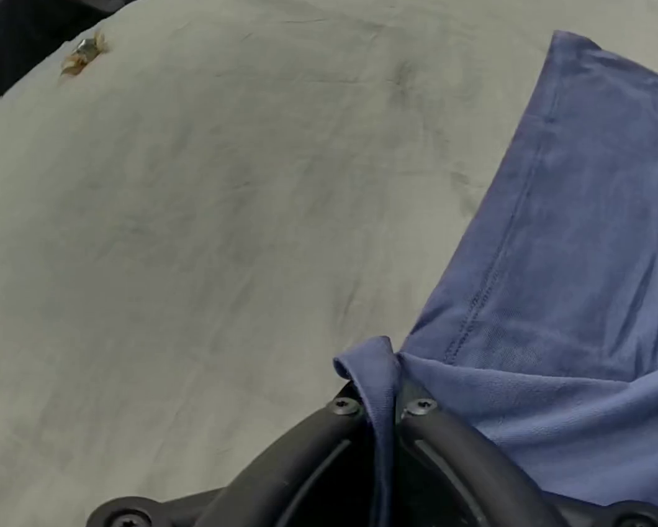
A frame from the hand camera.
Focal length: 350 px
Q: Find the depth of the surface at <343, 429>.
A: 8.4 cm.
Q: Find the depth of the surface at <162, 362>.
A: 13.8 cm.
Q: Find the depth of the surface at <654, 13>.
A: 32.2 cm.
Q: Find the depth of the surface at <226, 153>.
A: 20.0 cm.
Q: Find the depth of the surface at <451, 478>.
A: 6.4 cm.
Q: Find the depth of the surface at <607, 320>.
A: 11.4 cm.
